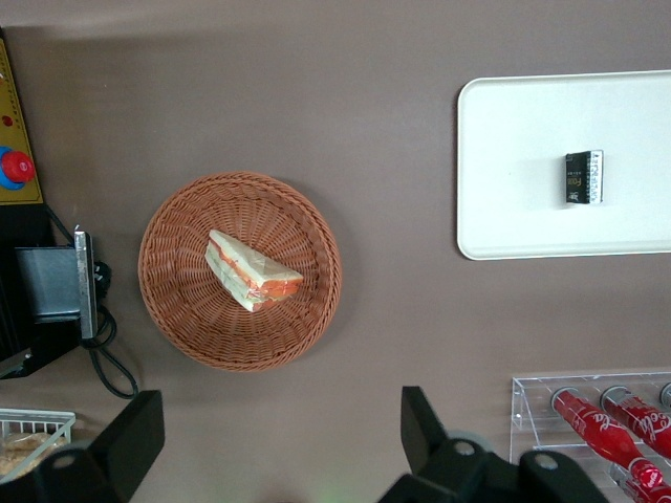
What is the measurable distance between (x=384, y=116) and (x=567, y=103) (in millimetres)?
269

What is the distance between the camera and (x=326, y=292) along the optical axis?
59.6 centimetres

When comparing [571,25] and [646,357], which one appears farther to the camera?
[646,357]

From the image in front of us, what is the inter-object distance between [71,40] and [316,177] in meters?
0.40

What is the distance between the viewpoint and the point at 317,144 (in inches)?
23.90

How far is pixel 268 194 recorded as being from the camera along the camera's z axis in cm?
58.4

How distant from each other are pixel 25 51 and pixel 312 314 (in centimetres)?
56.7

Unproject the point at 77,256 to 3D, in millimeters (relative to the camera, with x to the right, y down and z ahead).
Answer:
(-363, -1, 561)

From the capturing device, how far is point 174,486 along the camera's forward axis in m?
0.71

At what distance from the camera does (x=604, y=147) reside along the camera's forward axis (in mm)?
602

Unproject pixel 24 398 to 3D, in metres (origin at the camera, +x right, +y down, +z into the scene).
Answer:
(-0.530, 0.239, 0.682)

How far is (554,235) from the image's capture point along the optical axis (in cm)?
62.5

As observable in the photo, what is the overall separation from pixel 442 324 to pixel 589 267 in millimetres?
245

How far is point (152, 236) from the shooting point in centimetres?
58.2

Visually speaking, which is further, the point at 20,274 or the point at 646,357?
the point at 646,357

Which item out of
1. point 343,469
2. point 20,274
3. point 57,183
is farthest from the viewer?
point 343,469

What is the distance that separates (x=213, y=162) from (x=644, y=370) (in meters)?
0.77

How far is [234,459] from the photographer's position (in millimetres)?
698

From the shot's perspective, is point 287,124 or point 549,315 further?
point 549,315

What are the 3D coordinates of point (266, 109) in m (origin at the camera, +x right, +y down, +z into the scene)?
(-0.106, -0.218, 0.600)

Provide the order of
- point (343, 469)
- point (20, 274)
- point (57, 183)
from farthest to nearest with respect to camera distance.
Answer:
point (343, 469) → point (57, 183) → point (20, 274)

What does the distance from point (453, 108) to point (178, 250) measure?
0.46 m

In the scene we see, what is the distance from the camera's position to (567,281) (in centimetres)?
63.8
